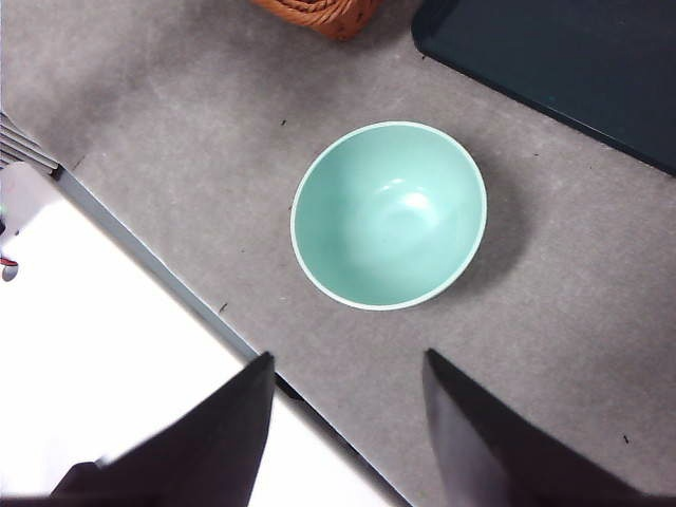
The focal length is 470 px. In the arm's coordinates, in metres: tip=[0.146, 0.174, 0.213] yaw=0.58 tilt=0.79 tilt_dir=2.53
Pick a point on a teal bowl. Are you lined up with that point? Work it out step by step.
Teal bowl: at (388, 210)
Where the gripper would land, going straight down: (456, 403)
Gap right in the image ≈ -0.037 m
Gap up in the image ≈ 0.130 m
Image right, in the arm's axes = (cos(yaw), sin(yaw)) = (cos(0.58), sin(0.58)) = (0.836, 0.548)
Image up, in the arm's axes = (-sin(yaw), cos(yaw)) = (-0.548, 0.836)
Move = gap right × image right + gap up × image up = -0.037 × (0.836, 0.548) + 0.130 × (-0.548, 0.836) = (-0.102, 0.088) m
Goal = tip + move = (0.146, 0.174) + (-0.102, 0.088) = (0.044, 0.262) m
Distance to move = √((-0.102)² + 0.088²) = 0.135 m
Lined up (within 0.02 m)? 0.135 ≥ 0.02, so no
